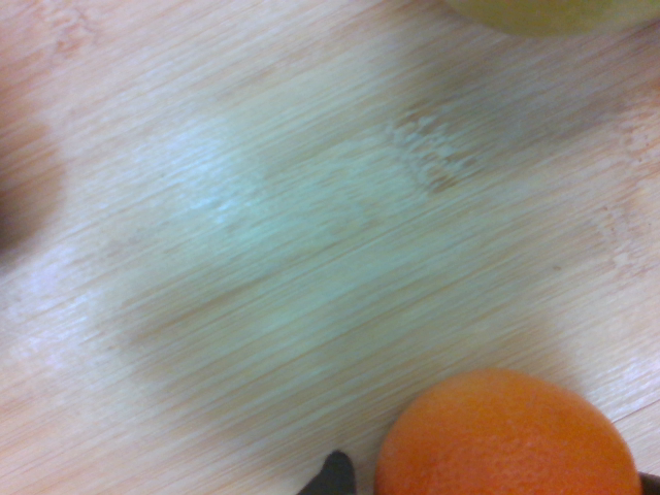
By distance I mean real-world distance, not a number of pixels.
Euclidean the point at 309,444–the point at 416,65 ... 94 millimetres
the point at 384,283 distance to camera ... 150 millimetres
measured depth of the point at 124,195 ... 142 millimetres
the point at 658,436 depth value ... 160 millimetres
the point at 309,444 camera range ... 154 millimetres
